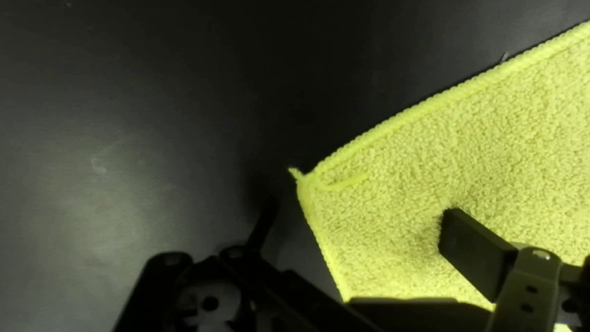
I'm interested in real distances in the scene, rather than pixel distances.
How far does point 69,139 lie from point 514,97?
0.18 m

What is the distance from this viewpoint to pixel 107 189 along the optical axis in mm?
153

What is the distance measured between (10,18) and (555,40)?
0.21 m

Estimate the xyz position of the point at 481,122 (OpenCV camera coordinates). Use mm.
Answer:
(76, -18, 146)

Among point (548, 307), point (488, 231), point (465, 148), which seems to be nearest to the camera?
point (548, 307)

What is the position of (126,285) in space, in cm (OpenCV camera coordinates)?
(-7.9, 5.6, 16.7)

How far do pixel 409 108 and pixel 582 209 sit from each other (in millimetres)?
91

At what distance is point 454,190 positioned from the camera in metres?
0.15

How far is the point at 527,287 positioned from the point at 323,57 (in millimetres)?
100

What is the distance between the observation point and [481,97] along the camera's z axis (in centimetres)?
14.3

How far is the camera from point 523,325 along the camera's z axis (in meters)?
0.08

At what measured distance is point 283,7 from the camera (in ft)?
0.44

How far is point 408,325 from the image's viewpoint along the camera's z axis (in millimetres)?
87

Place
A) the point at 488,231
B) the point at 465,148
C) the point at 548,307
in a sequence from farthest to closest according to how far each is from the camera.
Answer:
the point at 465,148 → the point at 488,231 → the point at 548,307

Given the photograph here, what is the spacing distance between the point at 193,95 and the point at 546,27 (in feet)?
0.46

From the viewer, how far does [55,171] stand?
0.15 metres

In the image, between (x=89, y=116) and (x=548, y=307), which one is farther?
(x=89, y=116)

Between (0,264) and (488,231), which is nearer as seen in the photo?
(488,231)

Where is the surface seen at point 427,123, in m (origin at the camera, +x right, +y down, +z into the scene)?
(0.054, -0.017, 0.146)

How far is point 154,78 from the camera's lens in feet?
0.46

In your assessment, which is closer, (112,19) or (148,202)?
(112,19)

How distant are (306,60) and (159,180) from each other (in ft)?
0.26

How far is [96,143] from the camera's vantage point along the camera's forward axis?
0.483 ft
